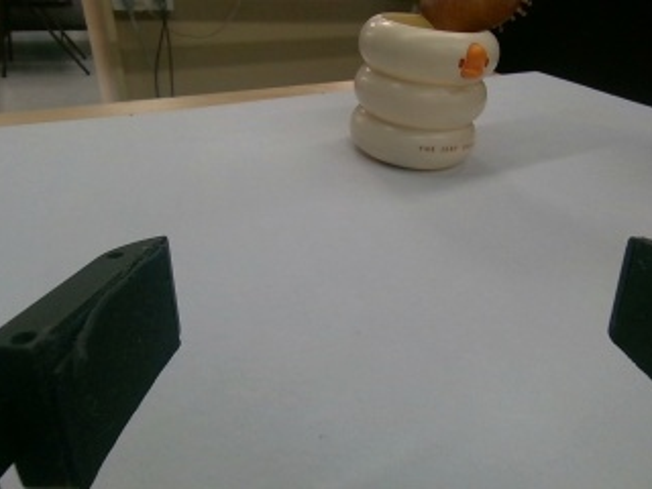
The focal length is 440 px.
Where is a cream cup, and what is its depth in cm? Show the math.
Location: (422, 56)
Endpoints: (359, 35), (494, 66)
Apparent span = sqrt((494 - 359)^2 + (66 - 35)^2) = 139 px
Actual span ≈ 9.9 cm
Distance = focal length * actual span / apparent span = 440 * 9.9 / 139 = 31.3 cm
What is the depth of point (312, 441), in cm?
15.4
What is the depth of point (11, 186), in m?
0.27
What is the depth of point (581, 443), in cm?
16.3
